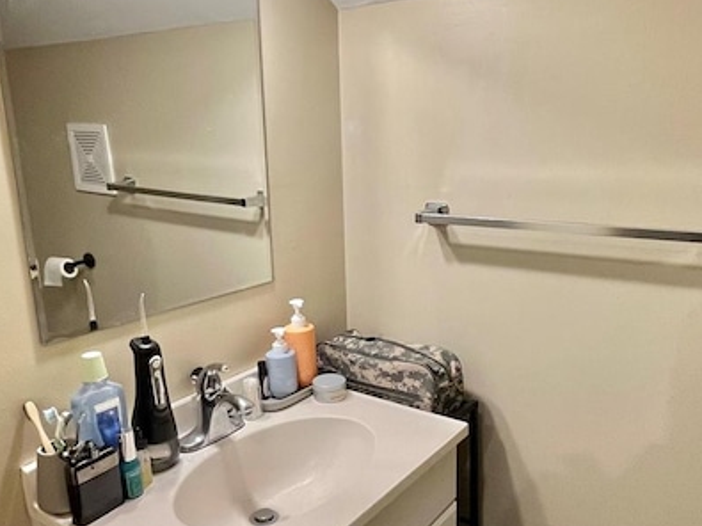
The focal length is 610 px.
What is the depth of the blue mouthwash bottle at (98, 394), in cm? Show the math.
Opposite edges: (98, 351), (97, 447)
True size across the view ≈ 15.8 cm
Size in the image = √((98 - 97)² + (447 - 351)²) = 96 px
Distance from the camera = focal length · true size / size in the image = 610 · 15.8 / 96 = 100.4 cm
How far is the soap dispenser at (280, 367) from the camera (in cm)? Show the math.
Opposite edges: (276, 328), (284, 398)
True size across the view ≈ 16.0 cm
Size in the image = √((284 - 276)² + (398 - 328)²) = 70 px
Distance from the camera = focal length · true size / size in the image = 610 · 16.0 / 70 = 139.4 cm
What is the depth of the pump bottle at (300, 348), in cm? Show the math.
Opposite edges: (289, 300), (310, 386)
True size across the view ≈ 20.4 cm
Size in the image = √((310 - 289)² + (386 - 300)²) = 89 px
Distance from the camera = focal length · true size / size in the image = 610 · 20.4 / 89 = 139.8 cm
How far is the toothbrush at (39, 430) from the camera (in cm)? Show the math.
Opposite edges: (26, 400), (50, 455)
True size across the view ≈ 9.7 cm
Size in the image = √((50 - 26)² + (455 - 400)²) = 60 px
Distance from the camera = focal length · true size / size in the image = 610 · 9.7 / 60 = 98.6 cm
